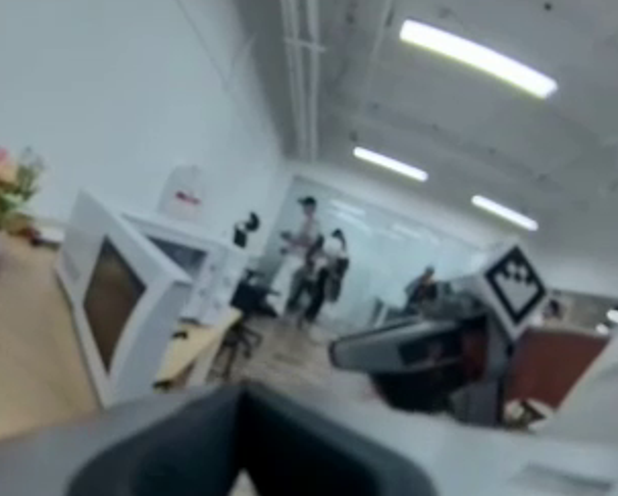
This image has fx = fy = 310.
Q1. Estimate depth: pixel (x=280, y=123). (Unit: metres)
A1. Roughly 4.4 metres.

Q2. What is the distance between the camera and pixel (x=98, y=11)? (Unit: metres)
A2. Roughly 0.9 metres.

Q3. Estimate the true distance between pixel (x=156, y=113) and pixel (x=98, y=11). (Unit: metres)
A3. Roughly 0.7 metres.

Q4. Distance of pixel (x=488, y=203) from the lens? (Unit: metres)
A4. Roughly 5.3 metres.

Q5. Give me the difference in range between pixel (x=427, y=272) and pixel (x=156, y=113), the first being farther. (Unit: metres)
A5. Roughly 3.8 metres.

Q6. I'd like the distance from the camera to pixel (x=484, y=84). (Unit: metres)
A6. Roughly 3.3 metres.

Q7. Depth reading at pixel (x=370, y=133)? (Unit: metres)
A7. Roughly 5.3 metres.

